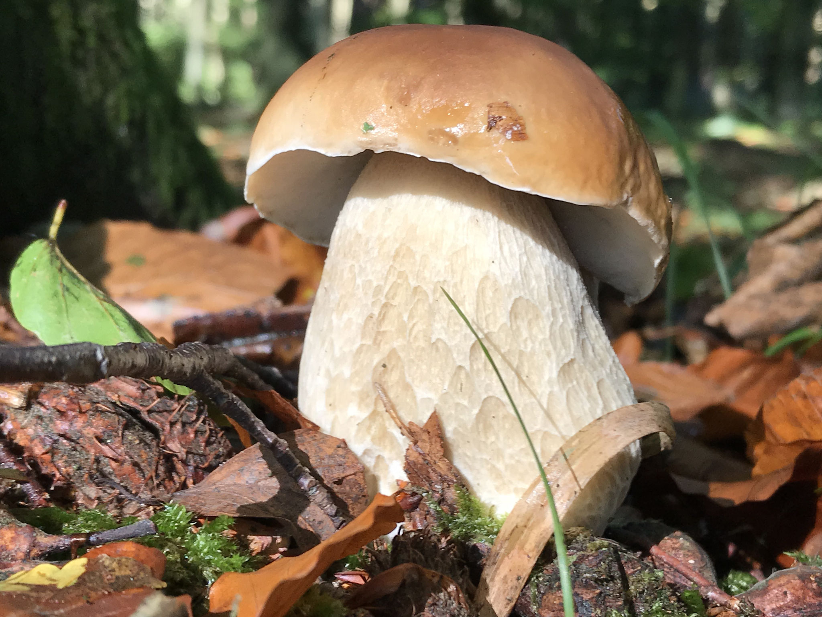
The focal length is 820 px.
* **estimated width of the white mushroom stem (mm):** 63
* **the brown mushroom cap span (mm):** 77
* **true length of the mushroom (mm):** 109
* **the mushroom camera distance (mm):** 172
